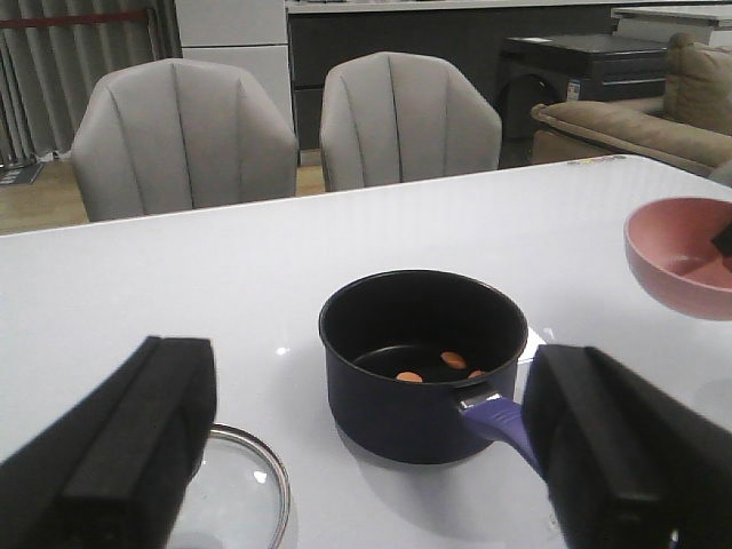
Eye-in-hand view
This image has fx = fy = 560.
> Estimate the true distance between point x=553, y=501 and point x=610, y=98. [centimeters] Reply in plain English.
The segment joining point x=553, y=501 and point x=610, y=98 has a length of 216.5 cm.
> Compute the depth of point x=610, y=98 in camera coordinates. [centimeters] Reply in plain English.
Looking through the camera, point x=610, y=98 is about 200.8 cm away.
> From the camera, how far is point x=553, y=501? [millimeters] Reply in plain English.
From the viewpoint of this photo, point x=553, y=501 is 94 mm away.
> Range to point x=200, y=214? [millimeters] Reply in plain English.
Along the camera's viewing axis, point x=200, y=214 is 893 mm out.
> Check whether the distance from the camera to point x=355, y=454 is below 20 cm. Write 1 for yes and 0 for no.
0
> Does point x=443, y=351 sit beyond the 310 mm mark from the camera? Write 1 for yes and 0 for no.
1
